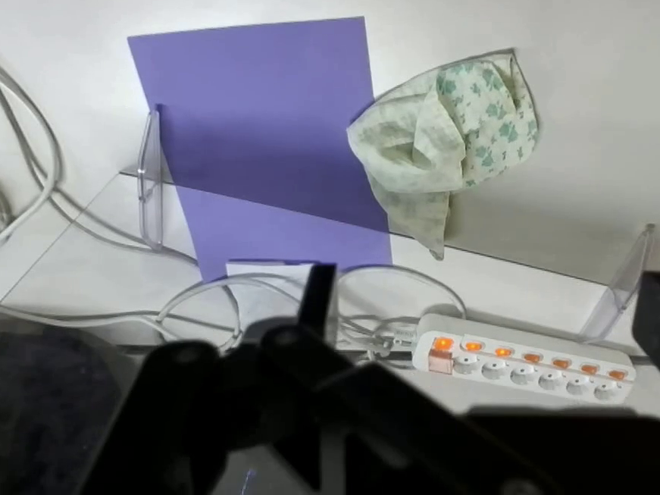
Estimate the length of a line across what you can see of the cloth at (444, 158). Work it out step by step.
Actual span ≈ 20.8 cm
Endpoints: (374, 194), (537, 113)
Span in pixels = √((537 − 374)² + (194 − 113)²) = 182 px
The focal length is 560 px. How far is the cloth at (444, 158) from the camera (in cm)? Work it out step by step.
Distance from the camera = focal length × actual span ÷ span in pixels = 560 × 20.8 ÷ 182 = 64.0 cm
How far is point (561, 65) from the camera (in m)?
0.597
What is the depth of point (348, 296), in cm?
77.4
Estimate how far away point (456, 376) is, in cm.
77.4
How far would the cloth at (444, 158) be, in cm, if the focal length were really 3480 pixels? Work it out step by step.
Distance from the camera = focal length × actual span ÷ span in pixels = 3480 × 20.8 ÷ 182 = 397.7 cm
